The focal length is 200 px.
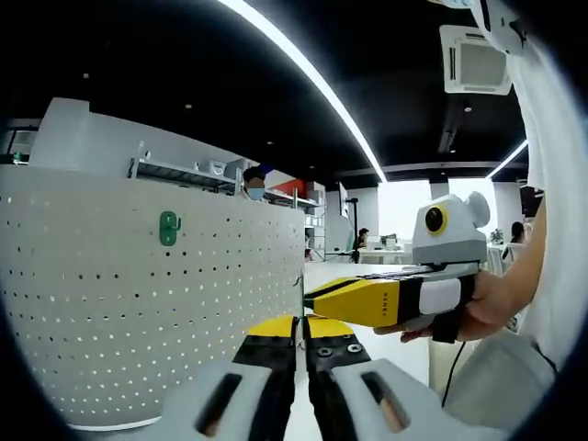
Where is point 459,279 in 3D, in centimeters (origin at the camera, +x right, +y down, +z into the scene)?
(10.7, 3.6, 9.0)

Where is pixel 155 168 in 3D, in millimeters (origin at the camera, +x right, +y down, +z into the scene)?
(-1650, -653, 1768)

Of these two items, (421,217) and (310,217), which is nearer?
(421,217)

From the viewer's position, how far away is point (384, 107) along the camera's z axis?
7.750ft

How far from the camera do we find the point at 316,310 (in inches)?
4.05

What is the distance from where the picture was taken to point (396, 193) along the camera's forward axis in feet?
16.16

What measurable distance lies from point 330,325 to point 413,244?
0.14 meters

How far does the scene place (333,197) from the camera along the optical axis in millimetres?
5375

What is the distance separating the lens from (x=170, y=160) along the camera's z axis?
7.446 feet

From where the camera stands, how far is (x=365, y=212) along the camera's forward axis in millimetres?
5240

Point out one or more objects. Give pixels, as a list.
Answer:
- thin green stem (303, 296)
- white perforated mounting plate (110, 303)

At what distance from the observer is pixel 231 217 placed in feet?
1.00

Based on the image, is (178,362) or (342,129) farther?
(342,129)

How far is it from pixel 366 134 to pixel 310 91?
152.5cm

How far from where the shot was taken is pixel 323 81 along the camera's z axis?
5.253 feet

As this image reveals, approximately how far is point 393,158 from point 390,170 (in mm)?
474

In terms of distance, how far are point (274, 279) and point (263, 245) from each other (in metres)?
0.08

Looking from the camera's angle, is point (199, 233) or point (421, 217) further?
point (199, 233)
